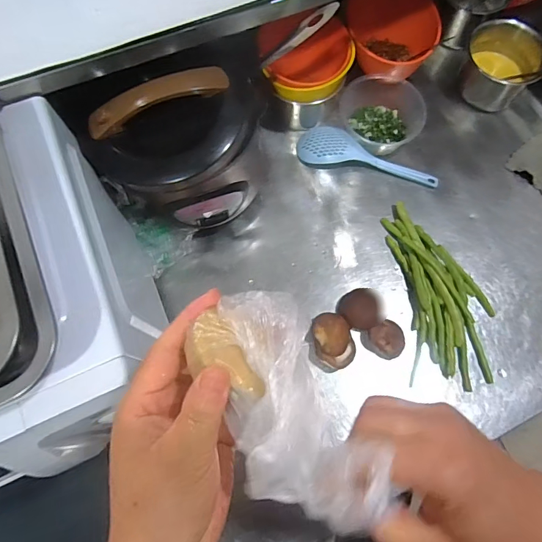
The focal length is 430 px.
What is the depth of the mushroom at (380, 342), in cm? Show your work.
Edge pixels: (365, 348), (400, 326)
True span across the line of sight ~ 5.9 cm
Span in pixels = sqrt((400 - 365)**2 + (348 - 326)**2) = 41 px
Depth = focal length * true span / span in pixels = 430 * 5.9 / 41 = 61.9 cm
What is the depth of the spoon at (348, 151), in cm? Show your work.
Edge pixels: (296, 154), (437, 179)
True span across the line of sight ~ 24.6 cm
Span in pixels = sqrt((437 - 296)**2 + (179 - 154)**2) = 143 px
Depth = focal length * true span / span in pixels = 430 * 24.6 / 143 = 74.0 cm
